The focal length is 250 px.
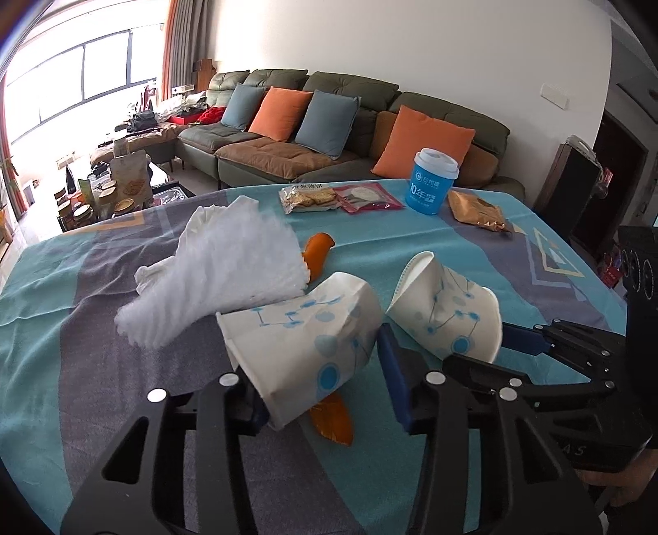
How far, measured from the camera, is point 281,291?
0.478 ft

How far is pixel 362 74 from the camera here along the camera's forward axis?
1434 millimetres

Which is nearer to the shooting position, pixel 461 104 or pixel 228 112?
pixel 461 104

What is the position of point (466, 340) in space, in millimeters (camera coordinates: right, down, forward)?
(80, 44, 129)

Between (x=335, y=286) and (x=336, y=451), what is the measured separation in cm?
8.9

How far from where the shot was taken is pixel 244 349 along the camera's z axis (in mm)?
84

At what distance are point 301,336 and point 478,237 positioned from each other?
0.964 feet

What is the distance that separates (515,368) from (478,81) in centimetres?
164.4

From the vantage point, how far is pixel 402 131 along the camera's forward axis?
1128 mm

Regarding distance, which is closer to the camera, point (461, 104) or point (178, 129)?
point (461, 104)

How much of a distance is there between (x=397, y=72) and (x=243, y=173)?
48.34 inches

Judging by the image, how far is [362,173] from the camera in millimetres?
1271

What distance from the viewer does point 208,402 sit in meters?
0.063

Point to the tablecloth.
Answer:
(102,264)

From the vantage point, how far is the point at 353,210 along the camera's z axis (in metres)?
0.279

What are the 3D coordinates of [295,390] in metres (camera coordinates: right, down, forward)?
(-0.013, 0.044, 0.081)

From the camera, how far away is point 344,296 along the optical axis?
0.113 m

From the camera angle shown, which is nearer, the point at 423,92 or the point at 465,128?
the point at 465,128

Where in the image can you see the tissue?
(221,272)
